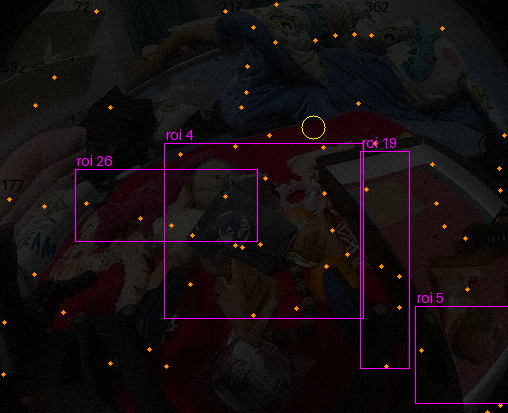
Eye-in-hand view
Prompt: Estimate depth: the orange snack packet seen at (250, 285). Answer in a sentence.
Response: The camera's distance to the orange snack packet seen at (250, 285) comes out to 121 mm.

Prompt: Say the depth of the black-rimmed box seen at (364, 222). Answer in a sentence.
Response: The black-rimmed box seen at (364, 222) lies at roughly 137 mm from the camera.

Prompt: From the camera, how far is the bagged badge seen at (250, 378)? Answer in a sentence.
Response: Looking through the camera, the bagged badge seen at (250, 378) is about 92 mm away.

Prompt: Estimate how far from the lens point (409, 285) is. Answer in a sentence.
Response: The estimated depth of point (409, 285) from the camera is 81 mm.

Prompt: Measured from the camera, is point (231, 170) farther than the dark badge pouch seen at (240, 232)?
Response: yes

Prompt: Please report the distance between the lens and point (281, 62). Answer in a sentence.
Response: Along the camera's viewing axis, point (281, 62) is 500 mm out.

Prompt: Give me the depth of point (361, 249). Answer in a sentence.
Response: Seen from the camera, point (361, 249) lies at a depth of 152 mm.

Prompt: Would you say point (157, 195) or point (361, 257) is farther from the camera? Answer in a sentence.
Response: Checking point (157, 195) against point (361, 257), the farther from the camera turns out to be point (157, 195).

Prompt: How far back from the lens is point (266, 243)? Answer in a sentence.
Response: Point (266, 243) lies at roughly 153 mm from the camera.

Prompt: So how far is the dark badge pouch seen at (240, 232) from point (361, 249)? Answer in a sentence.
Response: In the real scene, the dark badge pouch seen at (240, 232) and point (361, 249) are separated by 106 mm, point to point.

